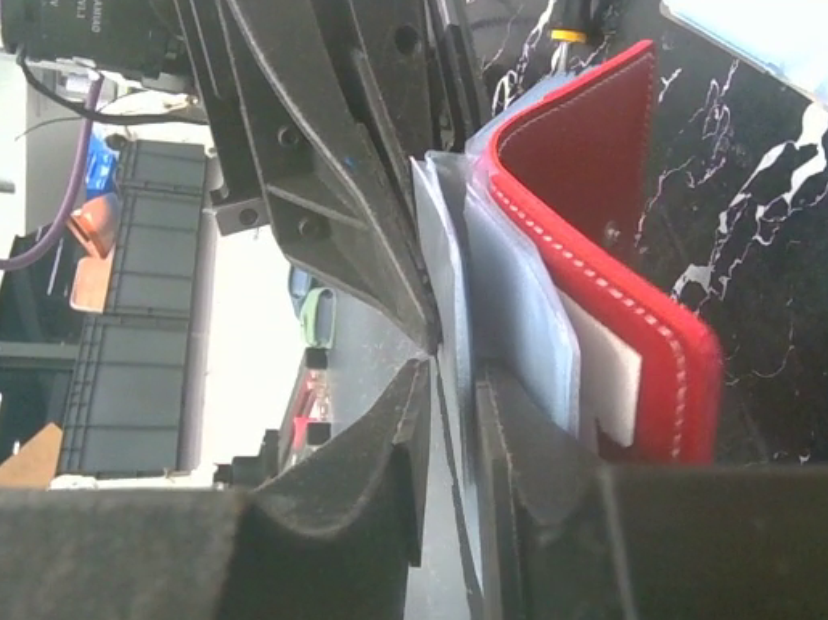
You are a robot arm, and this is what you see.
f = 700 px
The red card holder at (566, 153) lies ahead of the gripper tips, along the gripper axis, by 4.3 cm.
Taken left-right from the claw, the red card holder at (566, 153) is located 3.3 cm to the right.
